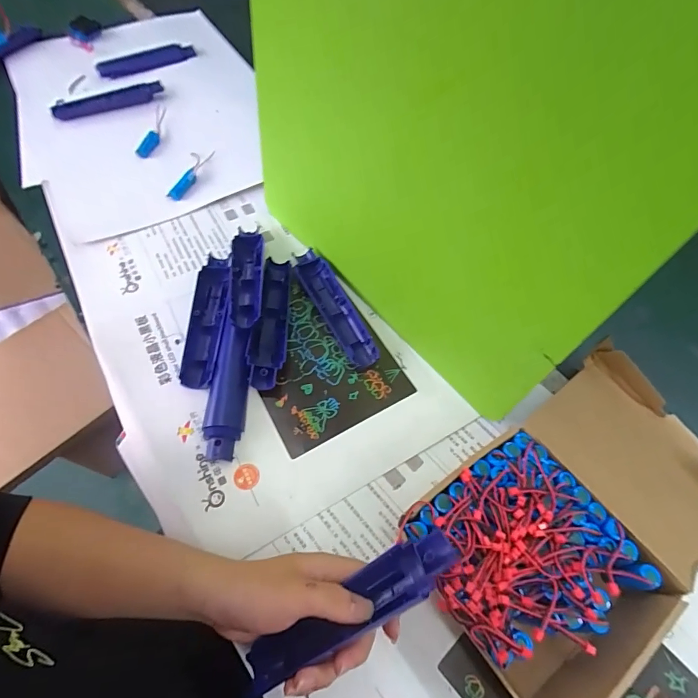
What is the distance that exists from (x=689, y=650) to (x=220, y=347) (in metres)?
0.471

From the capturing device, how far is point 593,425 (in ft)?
1.260

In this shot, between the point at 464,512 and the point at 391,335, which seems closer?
the point at 464,512

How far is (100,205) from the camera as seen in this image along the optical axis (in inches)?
25.79

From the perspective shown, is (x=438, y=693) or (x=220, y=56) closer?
(x=438, y=693)

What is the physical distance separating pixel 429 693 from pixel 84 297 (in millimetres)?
488

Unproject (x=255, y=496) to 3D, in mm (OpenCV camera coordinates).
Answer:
(-83, 132, 355)

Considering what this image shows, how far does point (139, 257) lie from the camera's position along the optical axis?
471 mm

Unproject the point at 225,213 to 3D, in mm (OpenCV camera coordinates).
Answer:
(-160, -175, 516)

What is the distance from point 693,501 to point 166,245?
1.981 feet

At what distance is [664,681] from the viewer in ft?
0.998

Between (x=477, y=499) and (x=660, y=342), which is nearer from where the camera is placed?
(x=477, y=499)

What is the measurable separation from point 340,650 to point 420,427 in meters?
0.196

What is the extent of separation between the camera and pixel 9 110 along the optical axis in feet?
1.839

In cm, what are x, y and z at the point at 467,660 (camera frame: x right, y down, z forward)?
(9.2, 24.1, 30.9)

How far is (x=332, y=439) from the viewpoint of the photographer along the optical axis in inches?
15.15

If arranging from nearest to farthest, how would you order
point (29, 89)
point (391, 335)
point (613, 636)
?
1. point (613, 636)
2. point (391, 335)
3. point (29, 89)

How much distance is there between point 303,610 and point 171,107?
0.774m

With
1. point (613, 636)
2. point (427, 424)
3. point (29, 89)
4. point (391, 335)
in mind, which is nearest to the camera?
point (613, 636)

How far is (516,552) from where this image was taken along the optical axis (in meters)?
0.287

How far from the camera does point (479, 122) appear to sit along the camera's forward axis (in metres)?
0.458

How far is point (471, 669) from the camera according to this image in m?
0.306

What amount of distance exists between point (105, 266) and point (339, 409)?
32.1 cm
